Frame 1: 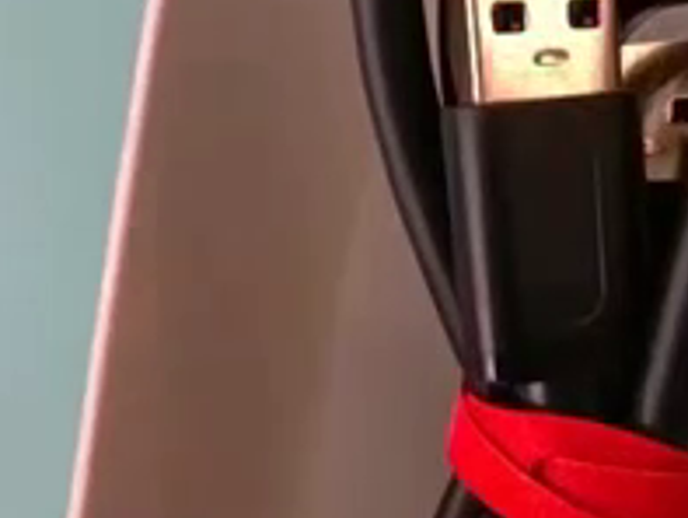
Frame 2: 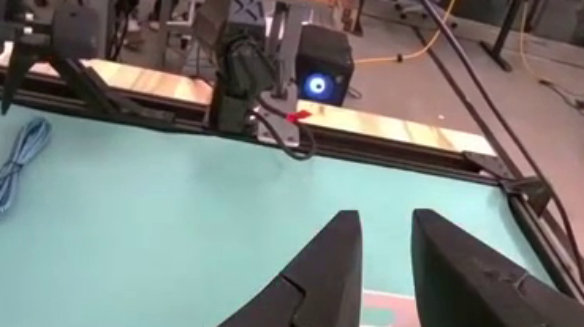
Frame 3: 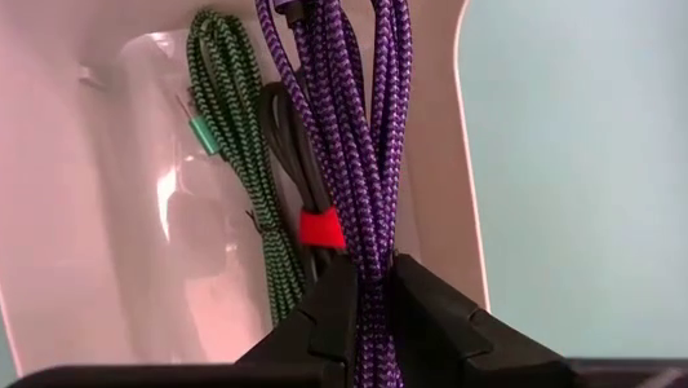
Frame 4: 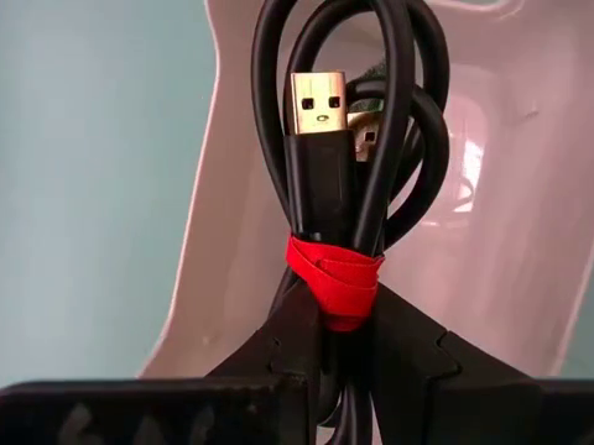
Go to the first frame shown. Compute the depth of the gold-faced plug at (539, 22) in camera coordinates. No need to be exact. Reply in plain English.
About 3 inches.

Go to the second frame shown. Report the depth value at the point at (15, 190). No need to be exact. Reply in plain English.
It's about 19 inches away.

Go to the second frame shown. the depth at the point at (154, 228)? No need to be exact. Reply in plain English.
The point at (154, 228) sits about 19 inches away.

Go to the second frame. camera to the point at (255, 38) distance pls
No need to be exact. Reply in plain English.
It's 22 inches away.

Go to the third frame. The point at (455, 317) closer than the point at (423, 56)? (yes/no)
yes

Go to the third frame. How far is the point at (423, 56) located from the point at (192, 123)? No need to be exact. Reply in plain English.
4 inches

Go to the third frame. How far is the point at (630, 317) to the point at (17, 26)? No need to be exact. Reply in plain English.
Estimated: 11 inches.

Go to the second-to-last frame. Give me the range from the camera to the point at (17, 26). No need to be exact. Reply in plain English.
Approximately 5 inches.

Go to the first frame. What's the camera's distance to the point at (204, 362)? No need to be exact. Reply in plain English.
Roughly 5 inches from the viewpoint.

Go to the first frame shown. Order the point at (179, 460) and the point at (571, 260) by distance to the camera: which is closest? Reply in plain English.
Looks like the point at (571, 260).

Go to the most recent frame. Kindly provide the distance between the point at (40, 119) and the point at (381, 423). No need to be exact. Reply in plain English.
Approximately 9 inches.

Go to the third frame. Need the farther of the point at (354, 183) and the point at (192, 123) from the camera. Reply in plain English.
My answer is the point at (192, 123).

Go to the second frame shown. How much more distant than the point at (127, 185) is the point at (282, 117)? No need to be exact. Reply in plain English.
Estimated 6 inches.

